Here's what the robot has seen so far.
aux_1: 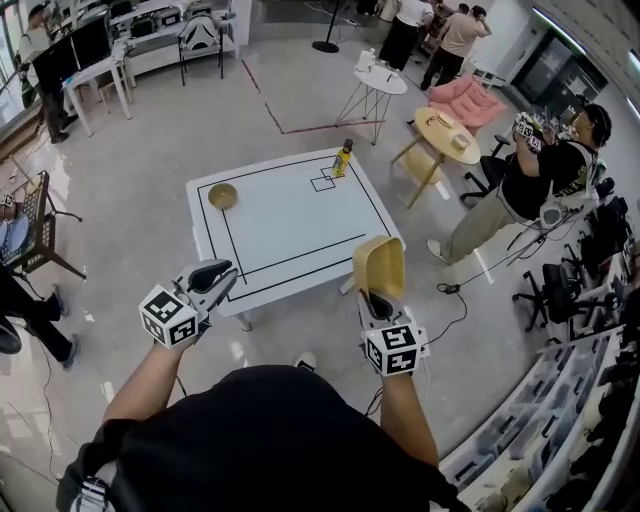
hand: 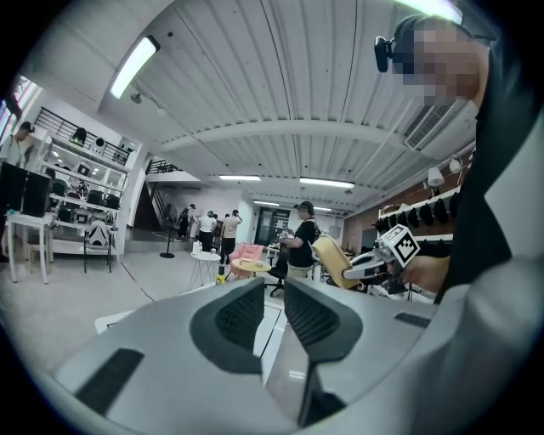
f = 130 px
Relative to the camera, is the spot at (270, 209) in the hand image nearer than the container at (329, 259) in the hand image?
no
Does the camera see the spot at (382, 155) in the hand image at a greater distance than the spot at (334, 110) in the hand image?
yes
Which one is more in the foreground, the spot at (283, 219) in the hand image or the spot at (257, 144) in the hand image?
the spot at (257, 144) in the hand image
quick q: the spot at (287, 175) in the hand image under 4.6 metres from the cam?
yes
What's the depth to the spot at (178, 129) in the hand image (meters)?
approx. 2.04 metres
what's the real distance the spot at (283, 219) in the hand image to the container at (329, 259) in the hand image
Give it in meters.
approx. 4.75 metres
